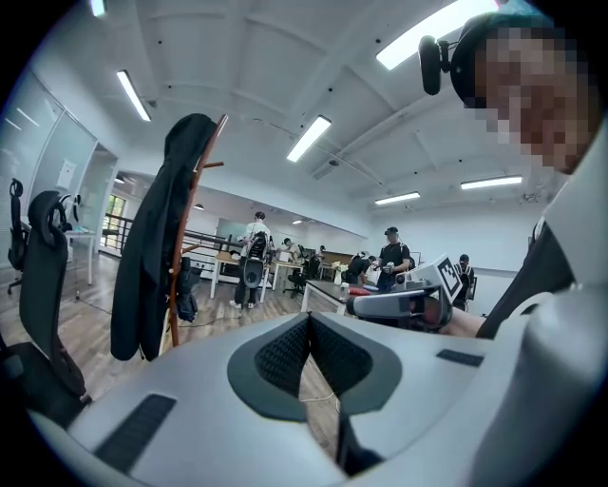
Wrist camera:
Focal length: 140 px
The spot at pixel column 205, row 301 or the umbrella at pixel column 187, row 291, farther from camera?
the spot at pixel column 205, row 301
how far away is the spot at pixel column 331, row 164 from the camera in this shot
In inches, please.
101.4 inches
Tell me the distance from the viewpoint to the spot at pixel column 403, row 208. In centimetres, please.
413.9 centimetres
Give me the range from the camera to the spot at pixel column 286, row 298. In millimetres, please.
3375 millimetres
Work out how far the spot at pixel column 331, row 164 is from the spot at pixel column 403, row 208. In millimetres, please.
3151 millimetres
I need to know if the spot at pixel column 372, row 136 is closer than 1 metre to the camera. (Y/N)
N
